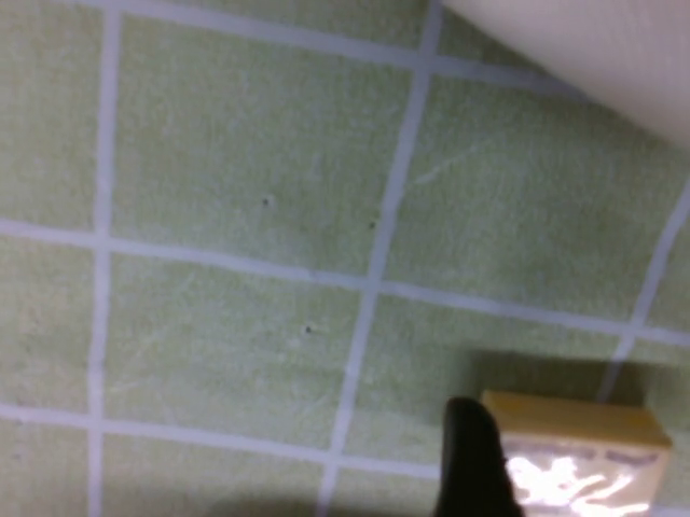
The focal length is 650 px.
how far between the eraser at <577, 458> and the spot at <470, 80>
0.066 m
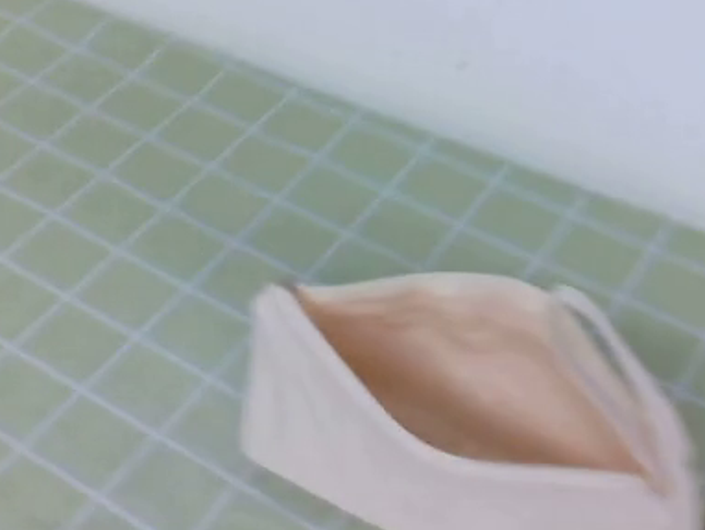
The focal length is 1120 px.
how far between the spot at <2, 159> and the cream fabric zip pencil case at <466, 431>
0.342 m
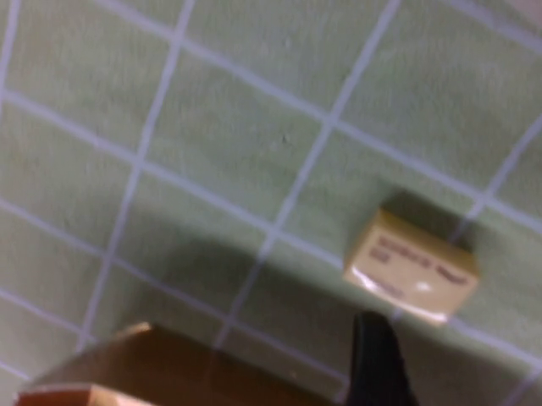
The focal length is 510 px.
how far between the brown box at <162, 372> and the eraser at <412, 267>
0.083 m
